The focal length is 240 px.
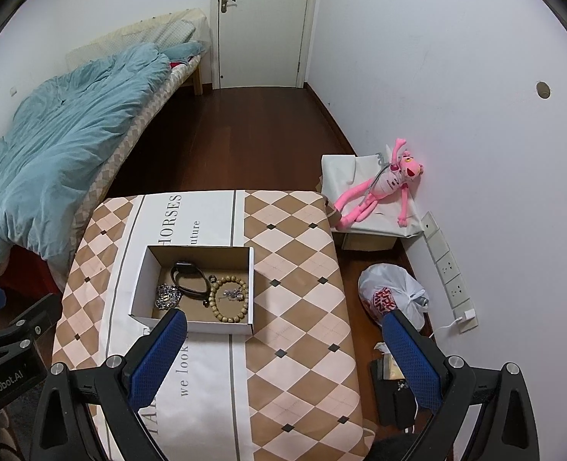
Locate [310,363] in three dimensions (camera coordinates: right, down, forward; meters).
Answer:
(0.041, 0.198, 0.313)

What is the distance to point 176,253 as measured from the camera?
1.156ft

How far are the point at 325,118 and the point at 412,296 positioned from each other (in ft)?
4.994

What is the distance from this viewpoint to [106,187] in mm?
578

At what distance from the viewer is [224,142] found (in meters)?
1.415

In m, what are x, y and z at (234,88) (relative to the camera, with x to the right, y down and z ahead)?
(-0.496, -1.459, 2.071)

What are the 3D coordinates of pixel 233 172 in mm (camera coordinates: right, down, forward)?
(-269, -317, 1243)

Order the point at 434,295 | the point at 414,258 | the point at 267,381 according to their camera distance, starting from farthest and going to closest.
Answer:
1. the point at 414,258
2. the point at 434,295
3. the point at 267,381

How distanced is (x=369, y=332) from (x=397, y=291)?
0.192 metres

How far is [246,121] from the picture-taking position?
160.5cm

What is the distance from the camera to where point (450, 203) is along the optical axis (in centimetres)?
62.5

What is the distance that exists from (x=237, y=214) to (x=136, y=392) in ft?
1.426

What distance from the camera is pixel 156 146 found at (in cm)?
137.0

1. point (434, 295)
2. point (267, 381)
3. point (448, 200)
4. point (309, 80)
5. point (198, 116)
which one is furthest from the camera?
point (309, 80)

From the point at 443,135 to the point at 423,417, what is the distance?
0.995 meters

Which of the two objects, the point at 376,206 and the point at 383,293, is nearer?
the point at 383,293

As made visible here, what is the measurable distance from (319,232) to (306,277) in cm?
10.5

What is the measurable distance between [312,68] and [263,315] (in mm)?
2288

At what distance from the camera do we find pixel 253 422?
0.251 m

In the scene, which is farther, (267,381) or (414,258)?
(414,258)

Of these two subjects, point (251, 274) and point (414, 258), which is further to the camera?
point (414, 258)

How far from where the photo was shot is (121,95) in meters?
0.649

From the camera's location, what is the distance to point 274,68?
195.2 centimetres
